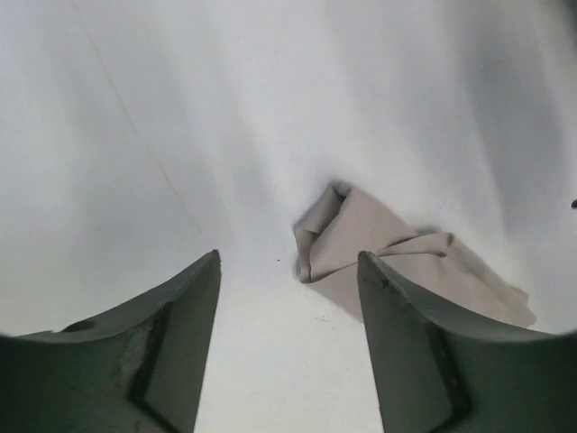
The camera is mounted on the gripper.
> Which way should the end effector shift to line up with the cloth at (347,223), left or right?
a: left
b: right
b
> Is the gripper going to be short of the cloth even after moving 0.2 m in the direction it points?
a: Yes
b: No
b
